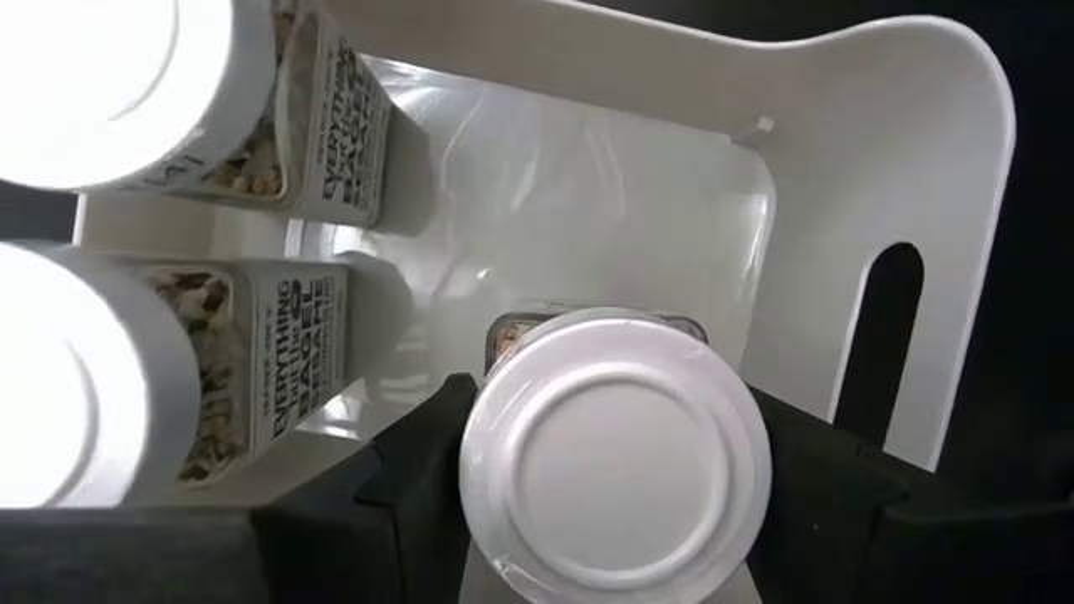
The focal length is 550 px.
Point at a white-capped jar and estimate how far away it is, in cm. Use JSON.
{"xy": [613, 475], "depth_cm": 7.4}
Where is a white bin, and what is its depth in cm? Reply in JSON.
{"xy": [871, 200], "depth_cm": 13.8}
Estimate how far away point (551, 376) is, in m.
0.075
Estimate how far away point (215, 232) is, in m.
0.177
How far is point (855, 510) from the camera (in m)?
0.061
